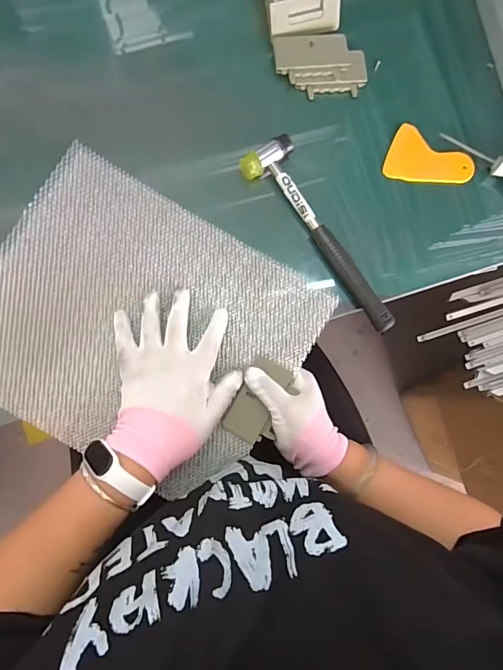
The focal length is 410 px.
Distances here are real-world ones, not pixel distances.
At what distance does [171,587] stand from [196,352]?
0.212 metres

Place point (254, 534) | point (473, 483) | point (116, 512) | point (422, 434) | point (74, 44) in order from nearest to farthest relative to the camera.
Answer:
point (254, 534), point (116, 512), point (74, 44), point (473, 483), point (422, 434)

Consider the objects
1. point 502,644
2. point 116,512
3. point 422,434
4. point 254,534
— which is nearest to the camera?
point 502,644

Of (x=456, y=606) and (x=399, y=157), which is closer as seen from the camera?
(x=456, y=606)

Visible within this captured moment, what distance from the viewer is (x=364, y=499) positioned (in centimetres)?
39.3

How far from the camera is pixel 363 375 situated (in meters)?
1.218

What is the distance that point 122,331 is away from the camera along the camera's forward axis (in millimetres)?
413

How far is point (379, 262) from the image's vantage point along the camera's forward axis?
86.8 centimetres

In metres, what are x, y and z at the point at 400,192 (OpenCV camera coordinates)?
(0.271, -0.257, 0.733)

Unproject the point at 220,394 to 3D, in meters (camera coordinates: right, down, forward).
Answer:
(-0.031, 0.060, 0.407)

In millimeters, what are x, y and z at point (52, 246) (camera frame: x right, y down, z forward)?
(-214, -96, 436)

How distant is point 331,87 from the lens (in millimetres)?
478

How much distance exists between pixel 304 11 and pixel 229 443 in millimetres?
491

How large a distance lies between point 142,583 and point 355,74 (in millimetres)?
544

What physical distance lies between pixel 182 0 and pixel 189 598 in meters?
0.699

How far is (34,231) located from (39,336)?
0.112m

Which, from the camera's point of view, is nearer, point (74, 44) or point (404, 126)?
point (404, 126)

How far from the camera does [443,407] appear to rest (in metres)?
0.793

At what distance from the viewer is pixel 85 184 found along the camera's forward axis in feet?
1.438

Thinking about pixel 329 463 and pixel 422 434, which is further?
pixel 422 434

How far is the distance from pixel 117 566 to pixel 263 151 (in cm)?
41.0

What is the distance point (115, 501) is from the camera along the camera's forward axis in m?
0.350

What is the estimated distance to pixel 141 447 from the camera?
0.362 m
